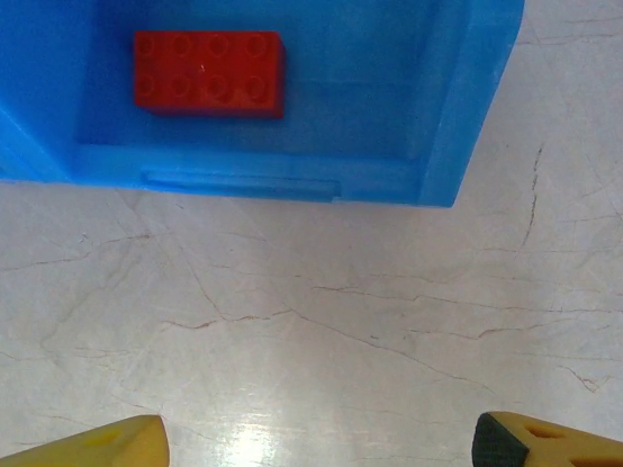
the red lego side relative to gripper (left/right):
left
tool-frame up/down offset to the red lego:
up by 0.065 m
gripper advance to level with the red lego:
0.137 m
